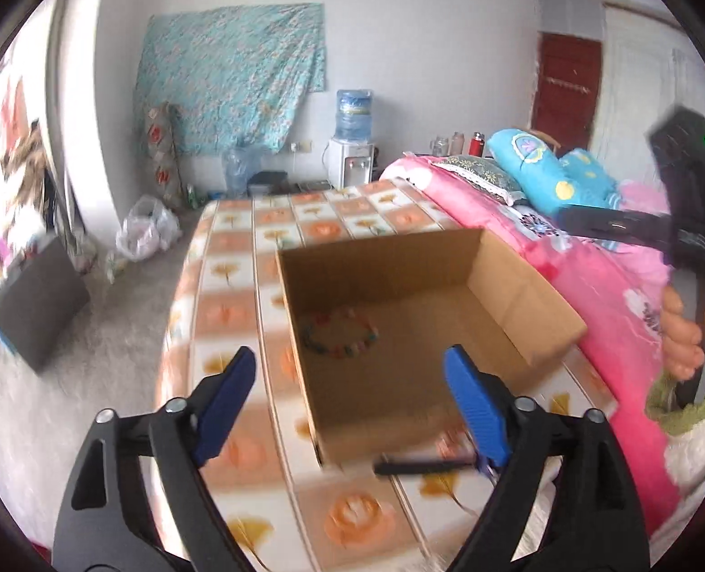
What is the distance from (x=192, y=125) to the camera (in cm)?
140.2

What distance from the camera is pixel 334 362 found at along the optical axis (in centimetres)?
31.9

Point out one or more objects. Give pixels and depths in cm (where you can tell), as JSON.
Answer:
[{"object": "pink floral quilt", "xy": [610, 279]}, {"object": "multicoloured bead bracelet", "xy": [340, 332]}, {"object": "open cardboard box", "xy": [526, 296], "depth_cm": 32.0}, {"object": "water dispenser", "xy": [351, 152]}]

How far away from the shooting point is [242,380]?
0.300 ft

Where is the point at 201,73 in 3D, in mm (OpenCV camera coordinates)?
(-979, -1365, 1195)

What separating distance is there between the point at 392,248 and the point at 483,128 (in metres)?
2.578

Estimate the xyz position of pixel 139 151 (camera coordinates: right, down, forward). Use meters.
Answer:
(-1.399, -0.872, 1.257)

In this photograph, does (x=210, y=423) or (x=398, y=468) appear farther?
(x=398, y=468)

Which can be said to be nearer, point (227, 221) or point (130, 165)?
point (227, 221)

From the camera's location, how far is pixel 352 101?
1.527m

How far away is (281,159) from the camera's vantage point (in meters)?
1.824

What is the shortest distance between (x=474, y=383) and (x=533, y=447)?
34 millimetres

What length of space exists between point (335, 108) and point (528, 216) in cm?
164.3

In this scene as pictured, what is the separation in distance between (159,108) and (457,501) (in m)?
2.022

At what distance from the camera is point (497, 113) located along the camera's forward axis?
2.044m

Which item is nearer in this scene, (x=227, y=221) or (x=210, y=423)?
(x=210, y=423)

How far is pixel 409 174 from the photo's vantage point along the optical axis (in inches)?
30.83

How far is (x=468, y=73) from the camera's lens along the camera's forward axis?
1.714m
